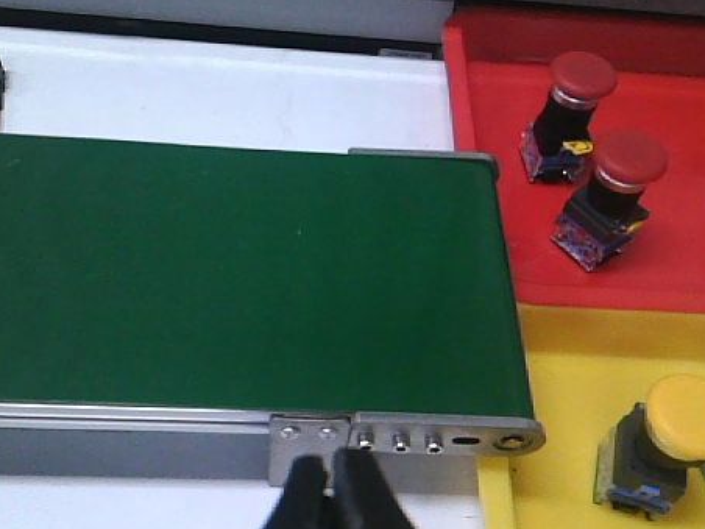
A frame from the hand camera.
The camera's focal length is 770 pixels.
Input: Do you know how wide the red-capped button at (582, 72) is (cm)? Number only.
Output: 3.5
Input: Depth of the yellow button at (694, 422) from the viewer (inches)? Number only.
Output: 12.2
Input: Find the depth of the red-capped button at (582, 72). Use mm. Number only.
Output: 434
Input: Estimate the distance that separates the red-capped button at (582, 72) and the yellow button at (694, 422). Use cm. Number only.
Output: 21.6
